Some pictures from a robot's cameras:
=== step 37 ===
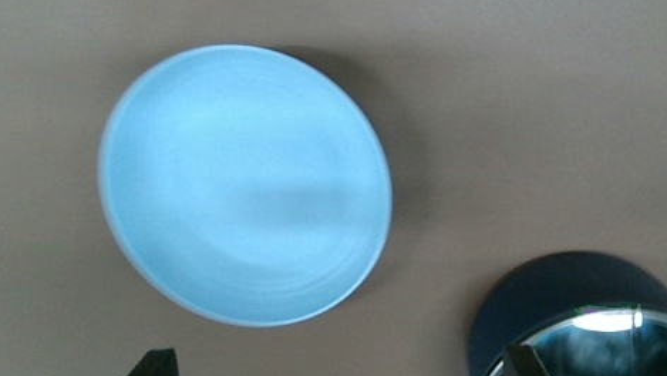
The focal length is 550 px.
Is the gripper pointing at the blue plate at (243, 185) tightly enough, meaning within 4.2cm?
no
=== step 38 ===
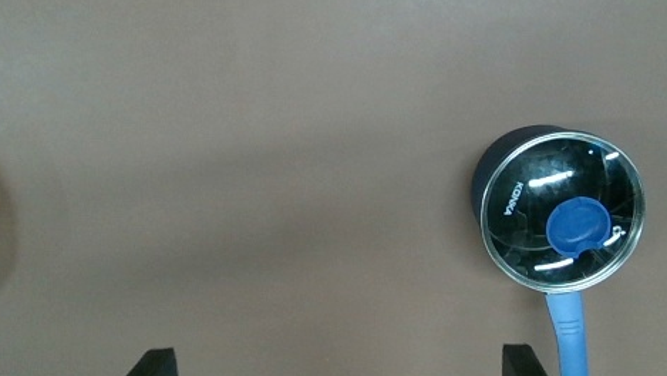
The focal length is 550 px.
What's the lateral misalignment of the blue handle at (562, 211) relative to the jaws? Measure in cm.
19.5cm to the right, approximately.
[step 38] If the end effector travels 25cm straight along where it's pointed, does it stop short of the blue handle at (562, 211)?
yes
